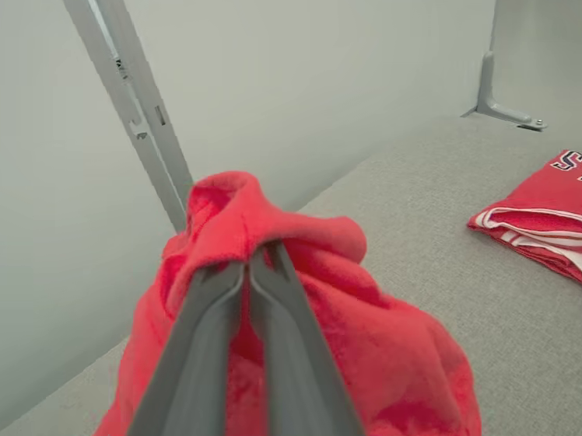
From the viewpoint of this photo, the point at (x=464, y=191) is 54.2 cm away.
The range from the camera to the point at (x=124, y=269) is 69.2 cm.
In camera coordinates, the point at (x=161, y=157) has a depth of 65.6 cm.
